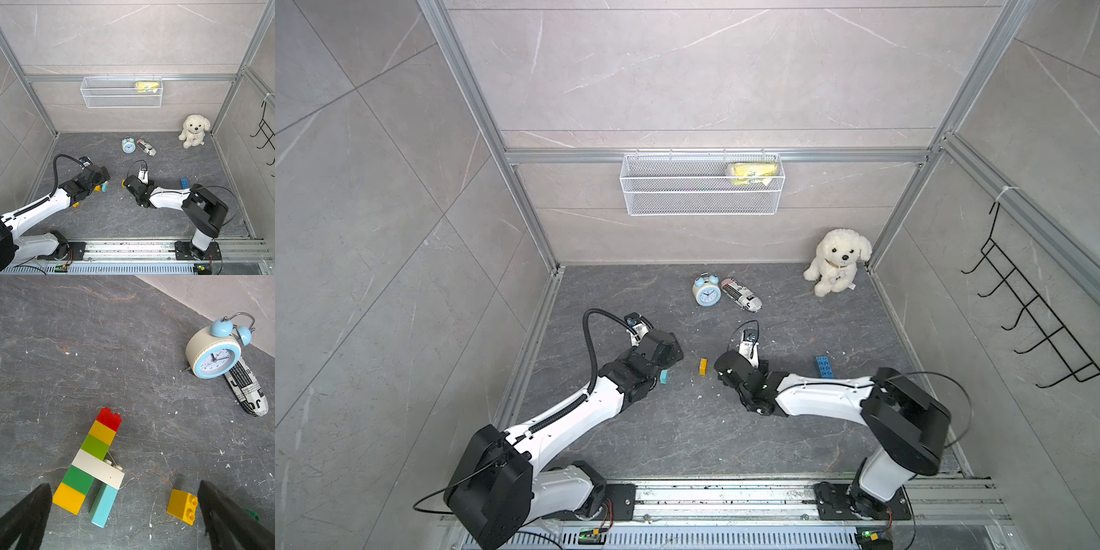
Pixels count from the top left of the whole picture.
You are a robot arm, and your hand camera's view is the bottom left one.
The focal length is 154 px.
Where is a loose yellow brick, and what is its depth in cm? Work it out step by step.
Location: (182, 506)
Opposite edges: (168, 503), (195, 510)
Apparent span = √((195 - 168)² + (510 - 503)²) = 28 px
Physical span ≈ 3.8 cm
Distance = focal length · physical span / apparent span = 154 · 3.8 / 28 = 20.9 cm
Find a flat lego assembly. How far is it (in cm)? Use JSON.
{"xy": [96, 455], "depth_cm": 19.1}
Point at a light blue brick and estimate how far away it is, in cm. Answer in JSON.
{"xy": [103, 505], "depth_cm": 17.6}
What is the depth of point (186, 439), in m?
0.276
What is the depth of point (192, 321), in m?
0.395
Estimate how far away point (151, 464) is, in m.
0.242
